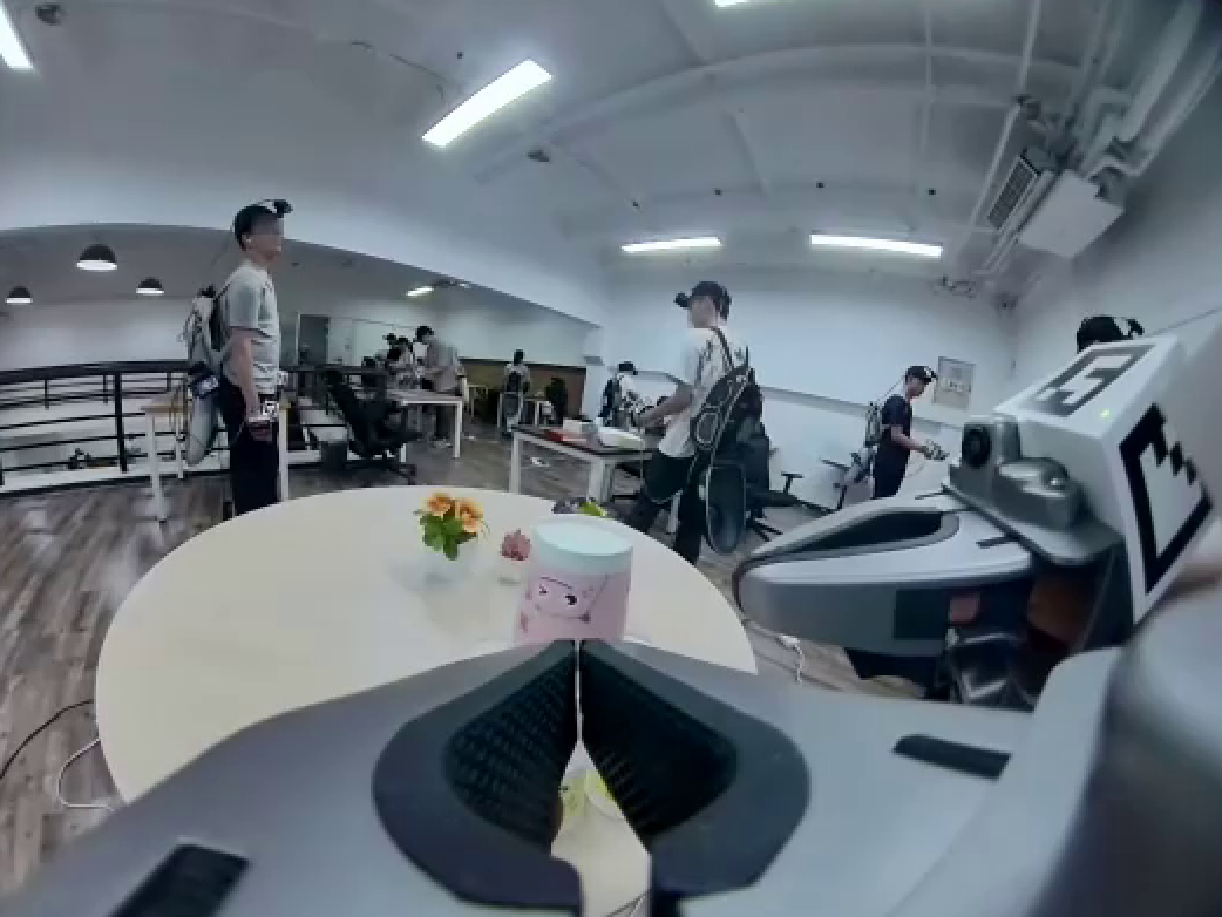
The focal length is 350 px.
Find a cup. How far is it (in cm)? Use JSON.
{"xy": [578, 582], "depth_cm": 16.1}
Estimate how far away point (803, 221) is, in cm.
294.7
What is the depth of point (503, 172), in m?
3.180
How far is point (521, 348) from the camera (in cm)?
575.4
